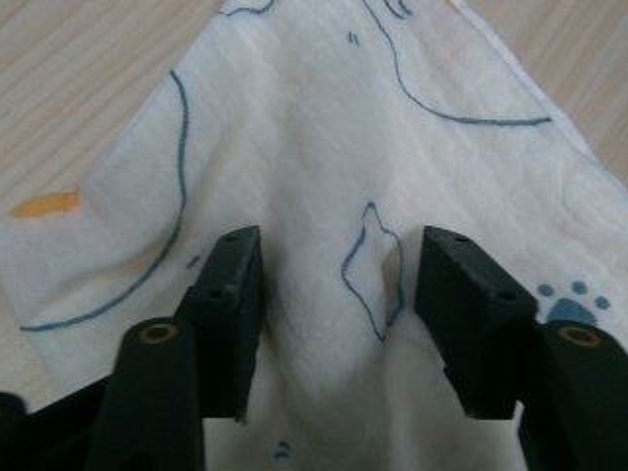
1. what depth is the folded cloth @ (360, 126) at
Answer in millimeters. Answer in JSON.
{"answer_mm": 100}
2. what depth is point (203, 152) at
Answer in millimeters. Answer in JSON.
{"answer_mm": 100}
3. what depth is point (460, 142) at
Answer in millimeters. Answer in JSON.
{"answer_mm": 101}
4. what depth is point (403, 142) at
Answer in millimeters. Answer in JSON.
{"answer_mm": 101}
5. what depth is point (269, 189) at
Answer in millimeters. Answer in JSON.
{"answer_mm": 98}
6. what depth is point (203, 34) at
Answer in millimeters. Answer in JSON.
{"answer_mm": 126}
